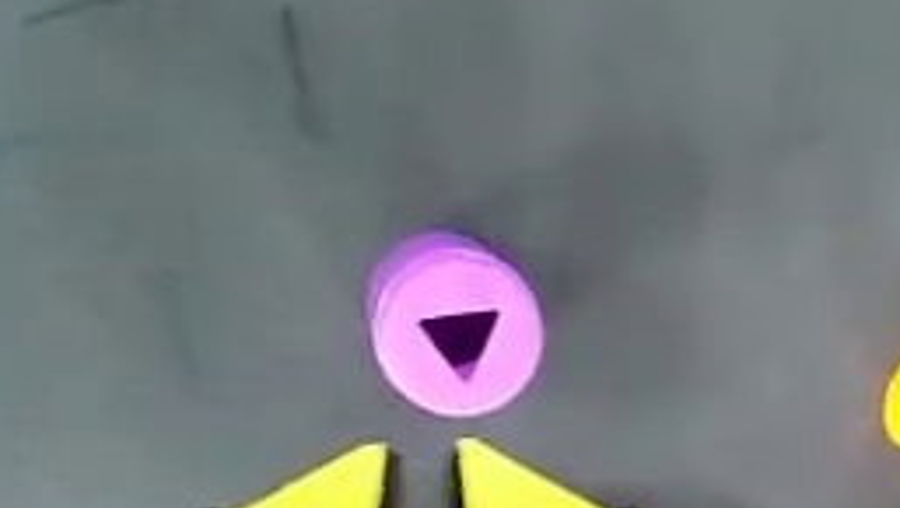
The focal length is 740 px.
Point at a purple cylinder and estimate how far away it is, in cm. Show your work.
Pixel: (457, 320)
Edges: (369, 324), (541, 324)
Size in pixels = 541 - 369 = 172 px
Real size ≈ 3.1 cm
Depth = focal length · real size / size in pixels = 740 · 3.1 / 172 = 13.3 cm
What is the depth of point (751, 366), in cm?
18.9
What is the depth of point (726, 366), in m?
0.19
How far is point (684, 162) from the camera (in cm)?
18.8
